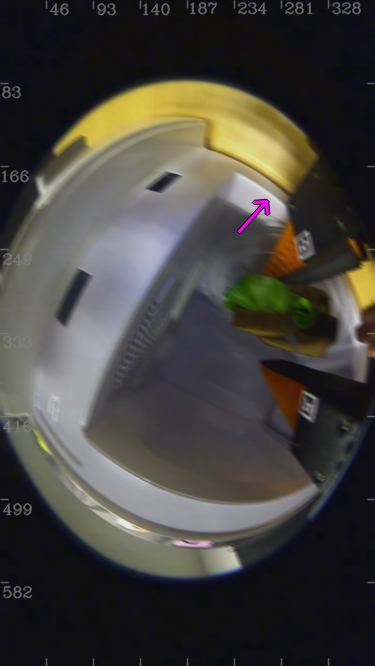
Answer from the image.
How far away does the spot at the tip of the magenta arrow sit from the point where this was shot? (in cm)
9.1
